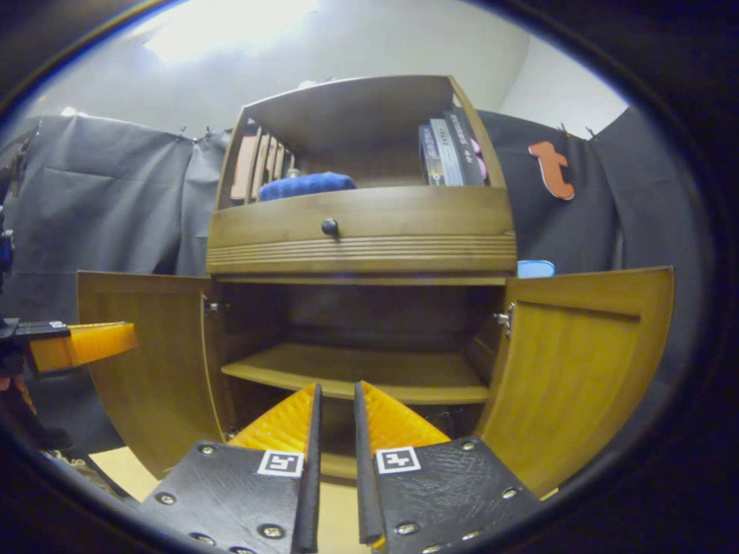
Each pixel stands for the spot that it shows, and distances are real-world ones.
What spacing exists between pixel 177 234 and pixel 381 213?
0.732 metres

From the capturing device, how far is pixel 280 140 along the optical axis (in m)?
0.694

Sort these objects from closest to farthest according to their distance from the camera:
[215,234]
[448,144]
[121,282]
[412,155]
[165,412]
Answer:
[121,282] → [165,412] → [215,234] → [448,144] → [412,155]

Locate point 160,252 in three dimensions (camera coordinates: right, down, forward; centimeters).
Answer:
(-66.5, -9.7, 58.1)

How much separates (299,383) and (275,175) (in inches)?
27.10

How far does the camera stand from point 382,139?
2.333 feet

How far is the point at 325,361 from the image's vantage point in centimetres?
47.3

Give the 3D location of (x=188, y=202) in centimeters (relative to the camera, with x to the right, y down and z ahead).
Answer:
(-64.2, -31.9, 68.3)

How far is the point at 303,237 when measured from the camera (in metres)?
0.355

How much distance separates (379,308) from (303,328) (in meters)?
0.211

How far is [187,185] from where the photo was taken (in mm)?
692

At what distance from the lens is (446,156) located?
46.3 centimetres

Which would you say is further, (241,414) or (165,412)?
(241,414)

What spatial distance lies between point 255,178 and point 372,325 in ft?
1.794

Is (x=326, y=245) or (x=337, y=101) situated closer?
(x=326, y=245)

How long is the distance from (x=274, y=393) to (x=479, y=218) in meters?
0.654

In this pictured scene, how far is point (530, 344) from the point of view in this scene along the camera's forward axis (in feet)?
0.756

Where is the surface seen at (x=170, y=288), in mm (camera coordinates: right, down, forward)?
(-304, 18, 290)

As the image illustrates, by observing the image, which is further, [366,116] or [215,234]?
[366,116]

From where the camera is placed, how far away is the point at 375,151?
753 millimetres

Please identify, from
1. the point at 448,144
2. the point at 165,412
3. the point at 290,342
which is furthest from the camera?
the point at 290,342

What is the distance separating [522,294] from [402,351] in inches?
13.97

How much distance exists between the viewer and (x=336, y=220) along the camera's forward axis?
1.150 ft
